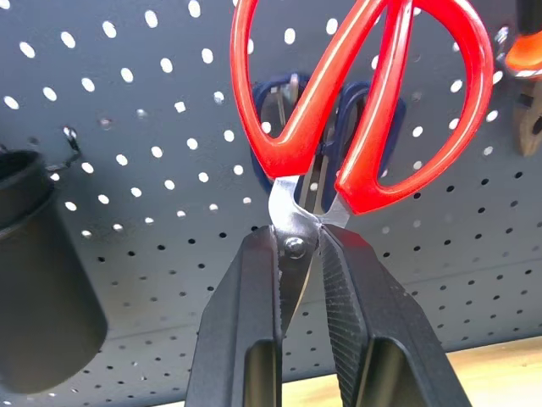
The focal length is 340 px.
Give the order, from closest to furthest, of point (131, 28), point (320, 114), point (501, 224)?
point (320, 114), point (131, 28), point (501, 224)

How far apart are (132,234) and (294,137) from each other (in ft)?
0.576

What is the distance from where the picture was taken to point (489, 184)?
225mm

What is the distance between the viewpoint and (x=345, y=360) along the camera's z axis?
72 millimetres

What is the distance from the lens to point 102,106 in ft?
0.608

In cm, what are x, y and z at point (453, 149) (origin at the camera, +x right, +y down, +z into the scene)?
(5.3, -1.6, 9.7)

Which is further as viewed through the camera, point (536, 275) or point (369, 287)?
point (536, 275)

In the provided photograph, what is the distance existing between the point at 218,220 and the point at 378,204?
0.470ft

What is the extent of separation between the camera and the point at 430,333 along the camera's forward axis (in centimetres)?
6.3

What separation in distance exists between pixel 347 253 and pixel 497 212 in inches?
8.42

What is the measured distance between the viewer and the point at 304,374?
1.085ft

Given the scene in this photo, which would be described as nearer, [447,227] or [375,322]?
[375,322]

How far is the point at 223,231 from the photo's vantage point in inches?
9.09

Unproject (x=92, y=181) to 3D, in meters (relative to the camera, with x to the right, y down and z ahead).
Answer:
(-0.112, -0.015, 0.208)

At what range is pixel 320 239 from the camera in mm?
100

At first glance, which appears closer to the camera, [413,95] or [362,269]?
[362,269]

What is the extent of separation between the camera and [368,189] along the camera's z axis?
0.318ft

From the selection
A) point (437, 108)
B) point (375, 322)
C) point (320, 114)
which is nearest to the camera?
point (375, 322)

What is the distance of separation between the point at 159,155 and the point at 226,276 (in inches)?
5.72

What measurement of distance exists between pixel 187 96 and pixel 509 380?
1.108 feet

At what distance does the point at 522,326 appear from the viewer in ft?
0.981

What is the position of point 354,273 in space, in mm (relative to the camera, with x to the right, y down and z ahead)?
(18, 15, 73)
